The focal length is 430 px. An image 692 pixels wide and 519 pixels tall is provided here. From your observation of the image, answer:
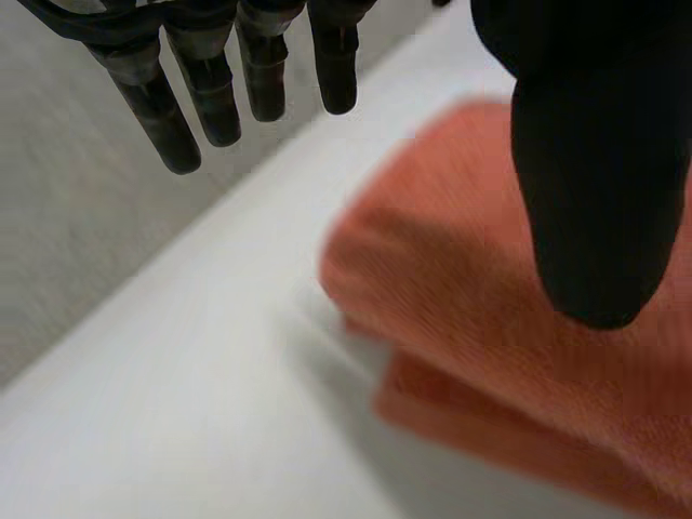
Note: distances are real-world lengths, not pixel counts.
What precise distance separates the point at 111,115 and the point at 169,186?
0.394 ft

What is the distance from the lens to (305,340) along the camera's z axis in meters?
0.276

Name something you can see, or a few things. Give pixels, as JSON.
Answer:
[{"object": "folded towel", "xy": [508, 324]}]

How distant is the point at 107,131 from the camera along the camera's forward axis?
22.99 inches

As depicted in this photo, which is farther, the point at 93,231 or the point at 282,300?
the point at 93,231

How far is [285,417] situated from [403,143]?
0.281 meters

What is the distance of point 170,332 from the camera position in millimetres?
402

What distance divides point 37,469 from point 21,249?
1.136 ft

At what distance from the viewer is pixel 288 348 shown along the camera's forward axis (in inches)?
11.03

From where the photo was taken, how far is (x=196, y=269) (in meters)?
0.488

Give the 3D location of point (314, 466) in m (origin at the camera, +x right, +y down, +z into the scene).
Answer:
(-0.016, 0.099, 0.206)

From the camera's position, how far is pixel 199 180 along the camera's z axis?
2.161 feet

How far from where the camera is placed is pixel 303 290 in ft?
1.052

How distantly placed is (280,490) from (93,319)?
0.510 m

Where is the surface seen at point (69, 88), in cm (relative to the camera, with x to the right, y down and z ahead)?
(-36.4, -23.0, 55.2)

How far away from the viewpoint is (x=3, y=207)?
550 millimetres

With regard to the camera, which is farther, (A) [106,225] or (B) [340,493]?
(A) [106,225]

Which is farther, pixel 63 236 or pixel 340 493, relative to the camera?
pixel 63 236
